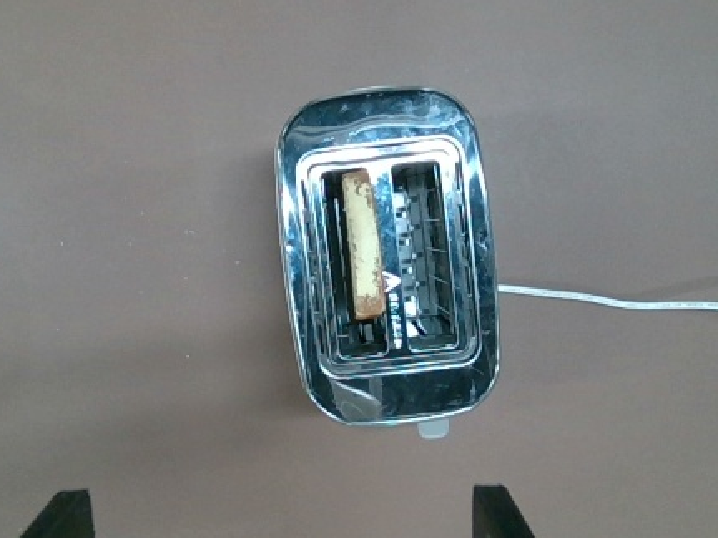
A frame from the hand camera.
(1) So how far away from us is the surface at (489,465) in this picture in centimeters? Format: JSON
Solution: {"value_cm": 67.4}
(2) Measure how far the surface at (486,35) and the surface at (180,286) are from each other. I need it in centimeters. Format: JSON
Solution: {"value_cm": 40.1}
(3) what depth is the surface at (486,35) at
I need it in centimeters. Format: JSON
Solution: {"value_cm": 64.9}
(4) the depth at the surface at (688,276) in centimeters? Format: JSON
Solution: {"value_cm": 66.8}
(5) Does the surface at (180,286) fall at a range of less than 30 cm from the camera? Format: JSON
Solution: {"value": false}
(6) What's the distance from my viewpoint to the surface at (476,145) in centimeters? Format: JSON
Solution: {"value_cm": 47.5}
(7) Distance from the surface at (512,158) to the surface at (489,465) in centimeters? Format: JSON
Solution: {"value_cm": 31.7}
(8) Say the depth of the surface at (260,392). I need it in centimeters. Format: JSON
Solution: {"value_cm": 66.4}
